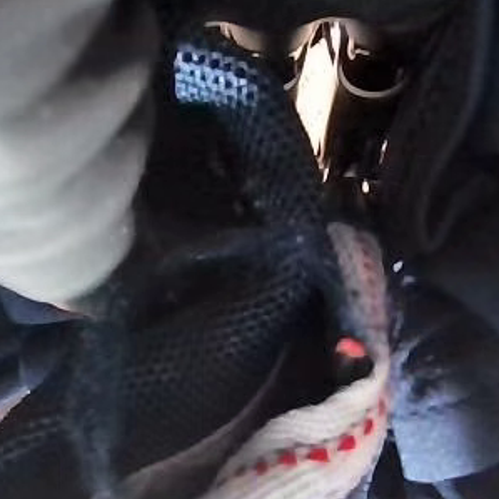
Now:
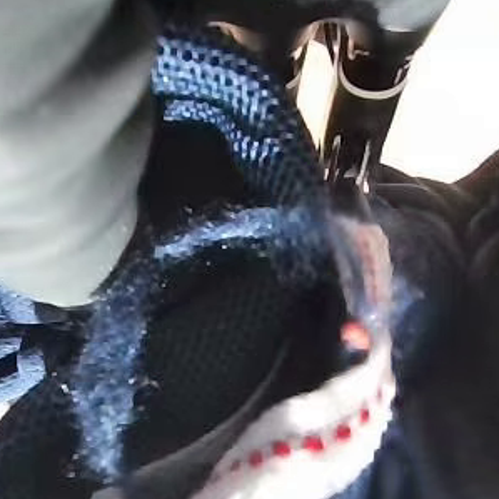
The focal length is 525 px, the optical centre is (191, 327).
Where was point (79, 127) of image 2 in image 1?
on the gripper
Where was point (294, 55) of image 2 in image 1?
on the gripper
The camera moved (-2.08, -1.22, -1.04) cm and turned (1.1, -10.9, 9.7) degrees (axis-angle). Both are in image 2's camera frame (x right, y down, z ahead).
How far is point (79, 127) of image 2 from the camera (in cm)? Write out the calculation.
Match in image 1: it moves with the camera, so can't triangulate
Depth by eye: about 6.0 cm
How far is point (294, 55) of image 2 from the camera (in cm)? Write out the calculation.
Match in image 1: it moves with the camera, so can't triangulate
Depth by eye: about 8.4 cm
